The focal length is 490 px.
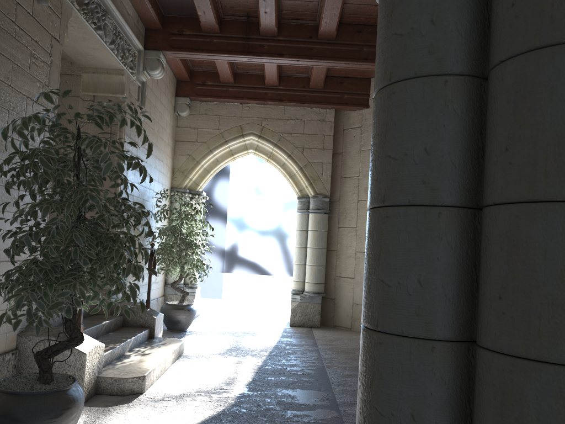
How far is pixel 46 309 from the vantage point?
6.61ft

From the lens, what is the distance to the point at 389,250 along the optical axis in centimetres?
89

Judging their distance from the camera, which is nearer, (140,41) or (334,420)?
(334,420)

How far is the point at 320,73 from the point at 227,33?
54.5 inches

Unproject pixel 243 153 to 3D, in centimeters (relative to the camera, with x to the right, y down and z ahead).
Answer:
(-54, -112, 674)

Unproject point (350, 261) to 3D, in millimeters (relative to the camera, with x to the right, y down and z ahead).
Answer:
(905, 361, 6489)

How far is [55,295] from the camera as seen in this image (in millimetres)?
2155

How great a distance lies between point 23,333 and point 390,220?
272 cm

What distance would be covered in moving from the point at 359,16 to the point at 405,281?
458 centimetres

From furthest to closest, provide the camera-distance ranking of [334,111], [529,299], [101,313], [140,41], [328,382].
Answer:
[334,111] → [140,41] → [101,313] → [328,382] → [529,299]

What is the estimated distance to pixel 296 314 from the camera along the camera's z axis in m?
6.45

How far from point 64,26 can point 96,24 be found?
494mm

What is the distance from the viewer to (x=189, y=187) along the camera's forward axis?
6.69 metres

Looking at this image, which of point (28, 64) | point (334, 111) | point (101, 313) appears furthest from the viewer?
point (334, 111)

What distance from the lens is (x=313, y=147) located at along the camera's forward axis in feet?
21.6

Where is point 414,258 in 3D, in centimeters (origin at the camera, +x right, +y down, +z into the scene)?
(23, 4, 86)

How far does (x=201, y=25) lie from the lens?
4820mm

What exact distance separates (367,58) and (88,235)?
375 cm

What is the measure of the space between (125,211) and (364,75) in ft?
16.1

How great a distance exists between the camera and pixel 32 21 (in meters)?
2.85

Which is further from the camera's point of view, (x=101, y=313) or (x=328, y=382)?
(x=101, y=313)

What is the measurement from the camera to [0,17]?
2533mm

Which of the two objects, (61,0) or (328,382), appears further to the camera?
(328,382)
